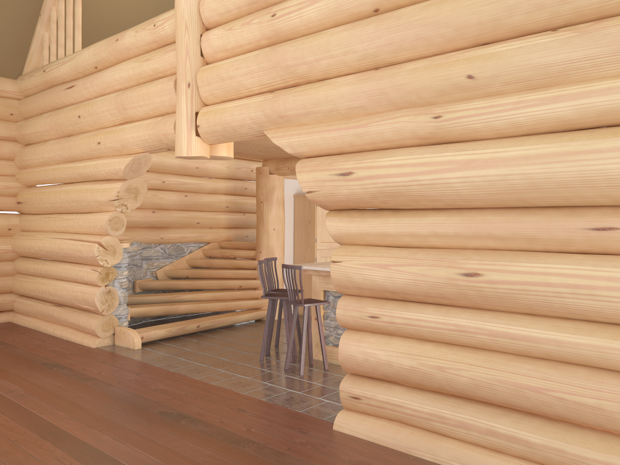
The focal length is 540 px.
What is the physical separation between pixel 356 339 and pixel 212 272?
5877mm

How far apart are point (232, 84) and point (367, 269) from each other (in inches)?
104

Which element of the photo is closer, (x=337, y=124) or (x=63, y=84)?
(x=337, y=124)

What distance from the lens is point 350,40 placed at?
4.72m

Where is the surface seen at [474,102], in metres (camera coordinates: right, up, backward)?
(1.24, 0.99, -4.06)

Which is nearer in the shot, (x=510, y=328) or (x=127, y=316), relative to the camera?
(x=510, y=328)

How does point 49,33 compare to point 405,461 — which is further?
point 49,33

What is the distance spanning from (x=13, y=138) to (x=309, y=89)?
7.08m

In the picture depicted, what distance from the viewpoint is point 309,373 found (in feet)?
21.4

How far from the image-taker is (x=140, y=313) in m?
8.52

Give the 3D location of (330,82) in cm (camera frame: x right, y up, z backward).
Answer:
(19, 139, -495)

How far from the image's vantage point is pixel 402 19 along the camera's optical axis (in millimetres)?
4380

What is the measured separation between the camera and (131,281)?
953 cm

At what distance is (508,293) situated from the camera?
12.5ft

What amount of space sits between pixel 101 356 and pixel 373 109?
16.7 ft

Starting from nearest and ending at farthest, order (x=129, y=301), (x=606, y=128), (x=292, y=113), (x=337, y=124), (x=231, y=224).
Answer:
1. (x=606, y=128)
2. (x=337, y=124)
3. (x=292, y=113)
4. (x=129, y=301)
5. (x=231, y=224)

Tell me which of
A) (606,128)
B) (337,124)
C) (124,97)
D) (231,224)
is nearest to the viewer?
(606,128)

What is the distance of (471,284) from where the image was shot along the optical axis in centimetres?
396

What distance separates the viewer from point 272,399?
556 cm

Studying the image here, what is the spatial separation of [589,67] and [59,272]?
7.88 meters

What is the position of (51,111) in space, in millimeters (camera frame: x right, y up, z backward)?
(-4405, 2066, -9137)

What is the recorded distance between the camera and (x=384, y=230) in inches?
181

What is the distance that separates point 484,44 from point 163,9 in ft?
26.9
